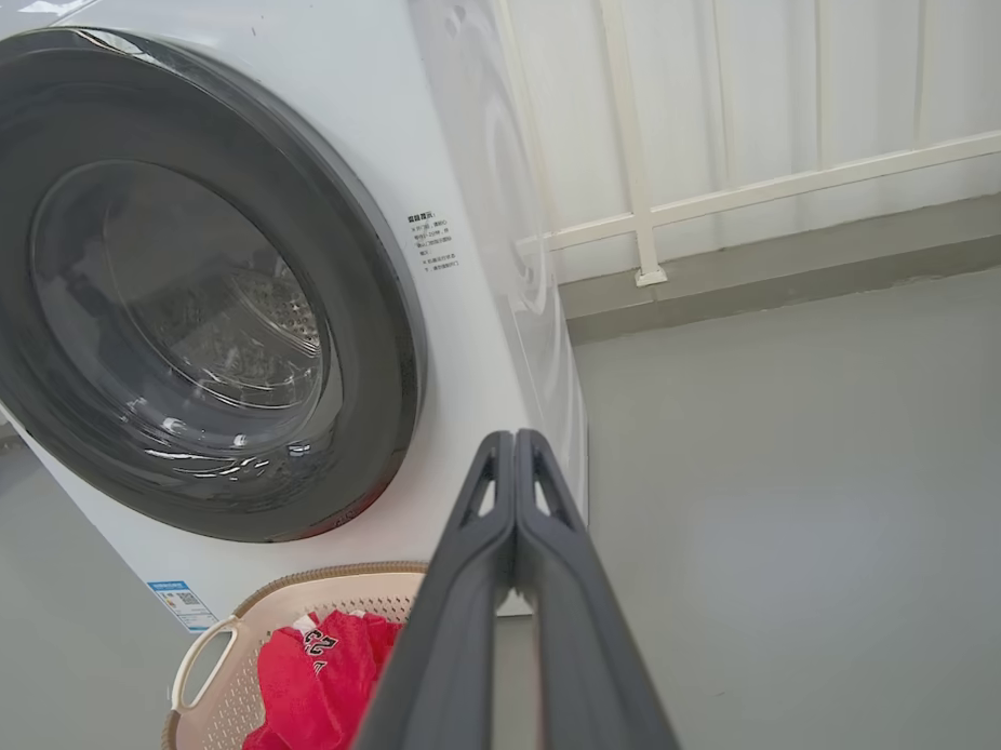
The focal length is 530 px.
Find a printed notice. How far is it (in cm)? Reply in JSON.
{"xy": [432, 232], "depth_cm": 42.1}
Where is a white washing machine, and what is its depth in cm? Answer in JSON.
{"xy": [110, 216], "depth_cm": 49.0}
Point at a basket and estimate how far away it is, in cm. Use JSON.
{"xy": [211, 721], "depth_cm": 55.3}
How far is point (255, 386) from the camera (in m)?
0.584
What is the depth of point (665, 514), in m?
0.776
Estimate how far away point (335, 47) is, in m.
0.363
